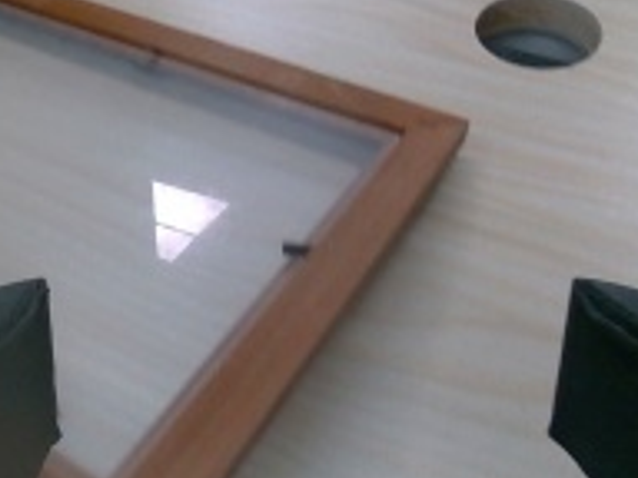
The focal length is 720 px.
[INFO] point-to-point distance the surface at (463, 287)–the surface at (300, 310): 6.6 centimeters
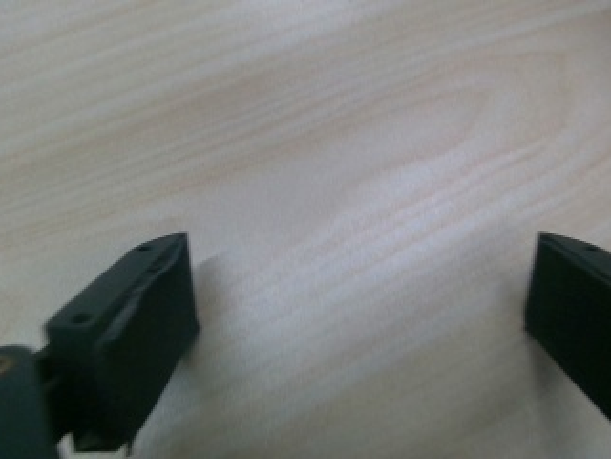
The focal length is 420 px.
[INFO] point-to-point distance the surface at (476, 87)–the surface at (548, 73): 2.4 centimeters
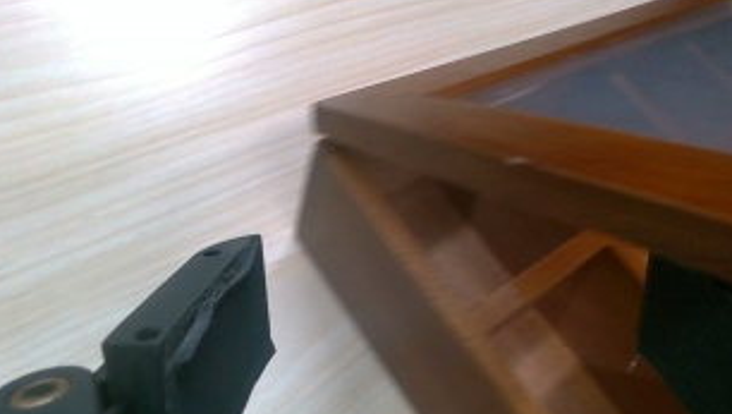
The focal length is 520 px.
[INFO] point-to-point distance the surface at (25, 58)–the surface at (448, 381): 19.6 centimeters
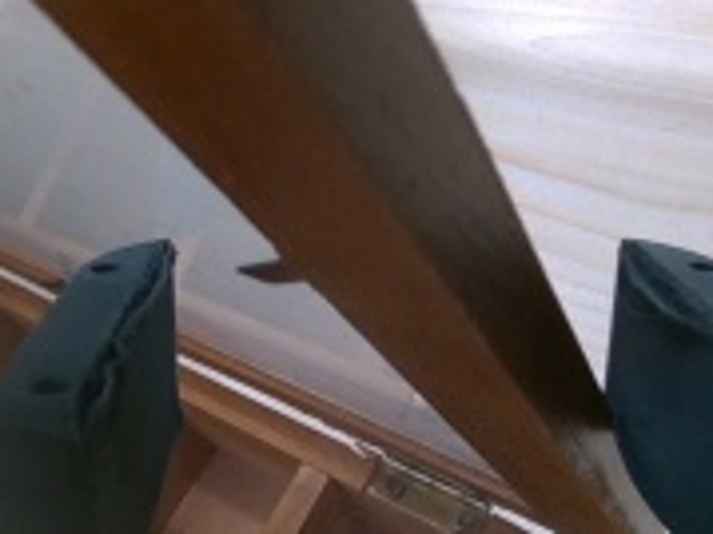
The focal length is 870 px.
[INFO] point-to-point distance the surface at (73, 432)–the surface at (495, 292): 3.5 centimeters
